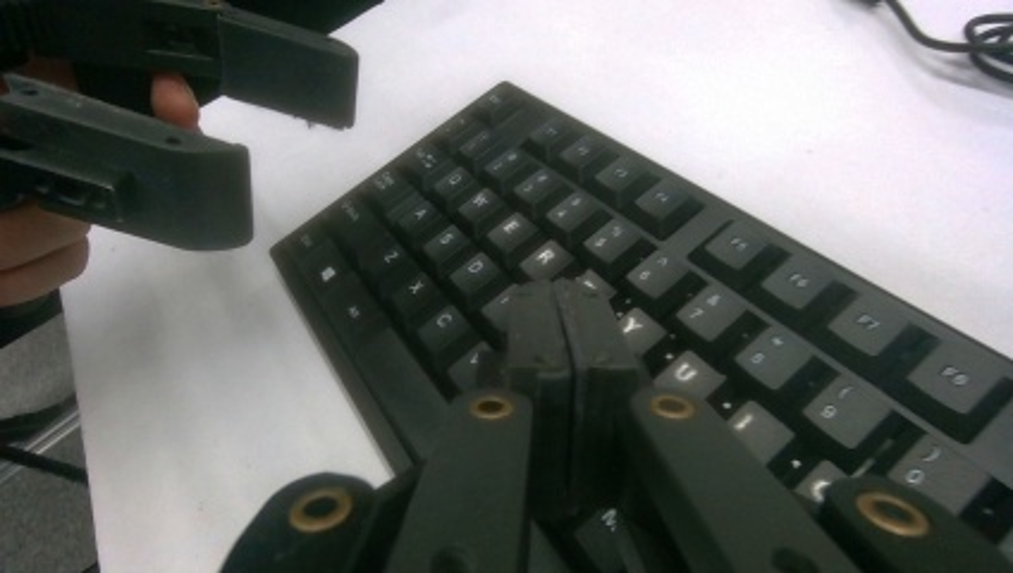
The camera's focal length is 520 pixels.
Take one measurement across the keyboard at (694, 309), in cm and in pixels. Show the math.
Physical size ~ 22.8 cm
Edges: (272, 253), (990, 349)
Size in pixels = sqrt((990 - 272)**2 + (349 - 253)**2) = 724 px
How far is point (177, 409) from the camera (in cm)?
19.4
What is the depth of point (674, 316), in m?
0.143
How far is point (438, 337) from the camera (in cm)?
16.1
